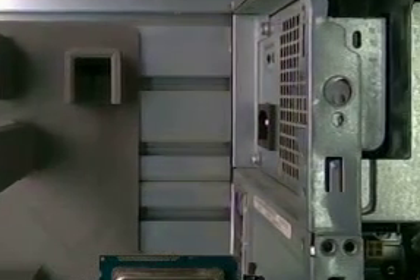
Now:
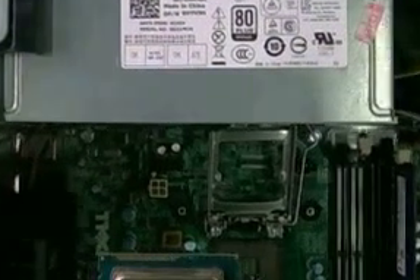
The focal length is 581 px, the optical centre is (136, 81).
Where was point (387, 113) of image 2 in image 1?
out of view
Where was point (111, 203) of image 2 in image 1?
hidden
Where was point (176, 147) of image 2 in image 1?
hidden
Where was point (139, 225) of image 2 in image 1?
out of view
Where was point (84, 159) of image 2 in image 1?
hidden
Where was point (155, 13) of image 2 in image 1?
out of view
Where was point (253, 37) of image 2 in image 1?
out of view
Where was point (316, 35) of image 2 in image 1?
out of view
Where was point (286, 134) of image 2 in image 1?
out of view
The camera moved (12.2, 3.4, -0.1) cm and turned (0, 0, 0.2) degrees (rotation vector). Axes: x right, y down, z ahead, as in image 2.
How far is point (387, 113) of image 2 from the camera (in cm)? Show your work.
Same point in image 1: out of view, so can't triangulate
Estimated depth ≈ 19.7 cm
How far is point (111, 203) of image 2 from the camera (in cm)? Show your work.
Same point in image 1: hidden, so can't triangulate
Estimated depth ≈ 33.7 cm
